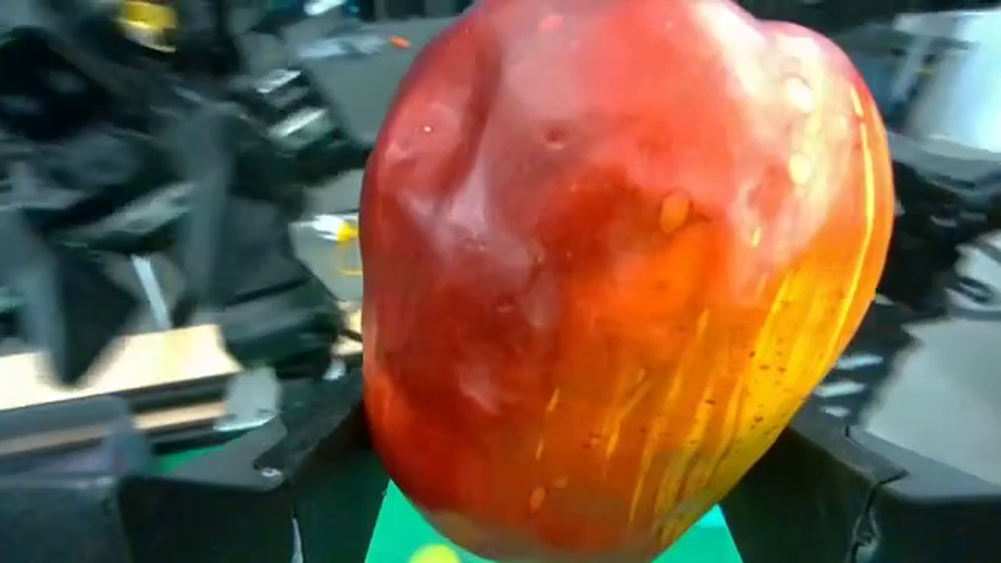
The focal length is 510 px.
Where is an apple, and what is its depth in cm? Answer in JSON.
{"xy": [627, 274], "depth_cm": 6.0}
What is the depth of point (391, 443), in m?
0.077
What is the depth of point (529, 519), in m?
0.073
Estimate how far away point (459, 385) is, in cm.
6.9
